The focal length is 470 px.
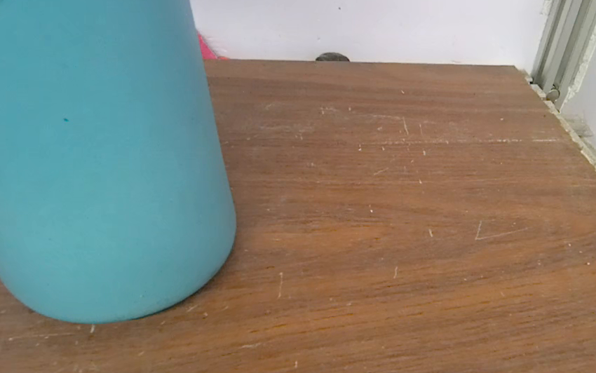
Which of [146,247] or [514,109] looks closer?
[146,247]

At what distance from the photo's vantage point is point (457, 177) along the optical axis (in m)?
0.30

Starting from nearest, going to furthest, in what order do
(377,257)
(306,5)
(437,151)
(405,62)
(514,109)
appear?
1. (377,257)
2. (437,151)
3. (514,109)
4. (306,5)
5. (405,62)

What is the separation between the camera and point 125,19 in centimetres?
15.9

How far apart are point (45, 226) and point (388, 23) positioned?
0.32m

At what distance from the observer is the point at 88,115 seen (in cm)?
16.4

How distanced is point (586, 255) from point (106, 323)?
247 millimetres

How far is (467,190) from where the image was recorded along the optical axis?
0.29m

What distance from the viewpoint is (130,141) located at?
0.574 feet

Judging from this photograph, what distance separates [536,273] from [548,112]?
184mm

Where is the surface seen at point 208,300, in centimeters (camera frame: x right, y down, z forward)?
(-3.9, 5.0, 22.6)

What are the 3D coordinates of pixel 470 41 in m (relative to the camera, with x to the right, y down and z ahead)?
(0.159, -0.123, 0.429)

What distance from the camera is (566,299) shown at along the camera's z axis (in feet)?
0.72

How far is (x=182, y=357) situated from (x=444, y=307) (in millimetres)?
120

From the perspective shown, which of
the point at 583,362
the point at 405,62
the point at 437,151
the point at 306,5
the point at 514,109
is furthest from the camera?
the point at 405,62

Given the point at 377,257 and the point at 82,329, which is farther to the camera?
the point at 377,257

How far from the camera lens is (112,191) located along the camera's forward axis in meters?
0.18

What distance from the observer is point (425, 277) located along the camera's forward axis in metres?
0.23

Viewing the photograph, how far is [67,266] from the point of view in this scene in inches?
7.59

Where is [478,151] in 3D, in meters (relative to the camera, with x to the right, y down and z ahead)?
(0.128, -0.024, 0.321)

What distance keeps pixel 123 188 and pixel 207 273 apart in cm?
5.8

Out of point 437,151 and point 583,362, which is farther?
point 437,151

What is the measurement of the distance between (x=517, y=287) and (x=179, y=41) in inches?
7.25
